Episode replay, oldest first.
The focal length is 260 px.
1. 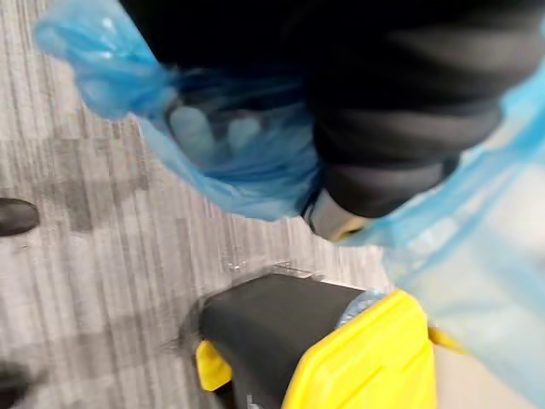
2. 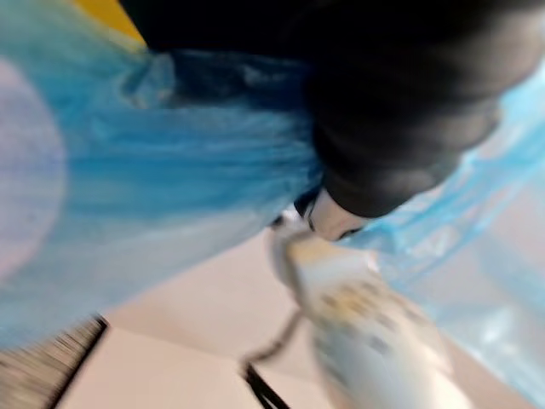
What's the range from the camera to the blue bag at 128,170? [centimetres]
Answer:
10.9 cm
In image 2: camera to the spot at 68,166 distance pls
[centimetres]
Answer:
11.1 cm
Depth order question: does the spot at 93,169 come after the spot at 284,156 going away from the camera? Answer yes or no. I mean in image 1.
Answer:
yes
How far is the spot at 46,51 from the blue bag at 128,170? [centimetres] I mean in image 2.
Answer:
5.4 cm
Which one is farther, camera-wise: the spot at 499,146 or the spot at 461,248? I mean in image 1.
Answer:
the spot at 461,248
